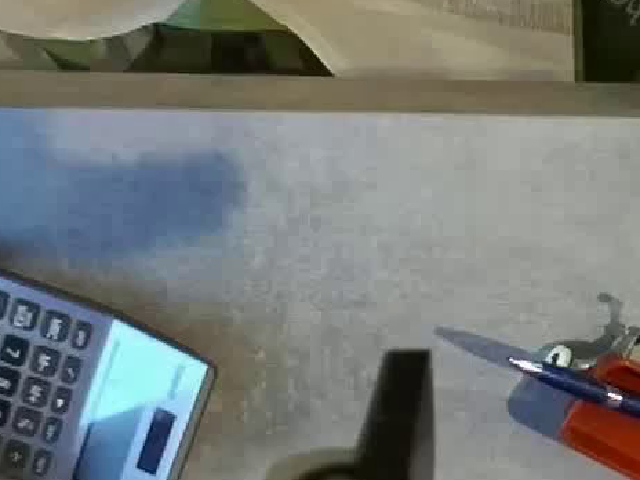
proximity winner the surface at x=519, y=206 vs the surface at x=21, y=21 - the surface at x=519, y=206
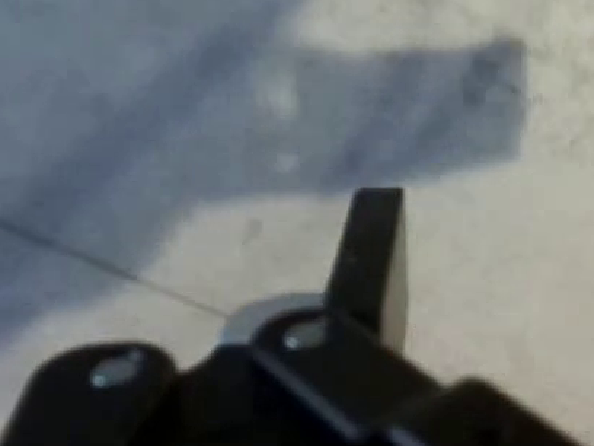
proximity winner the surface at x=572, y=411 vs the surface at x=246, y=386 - the surface at x=246, y=386
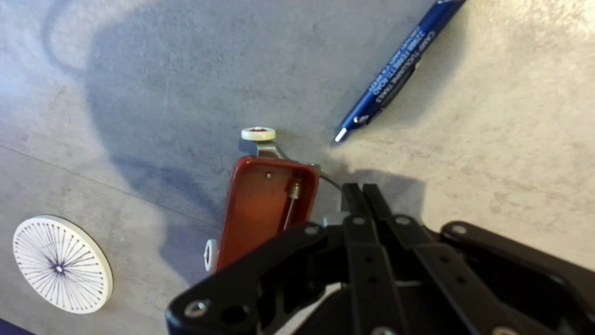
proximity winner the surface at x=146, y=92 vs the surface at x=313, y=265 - the surface at x=313, y=265
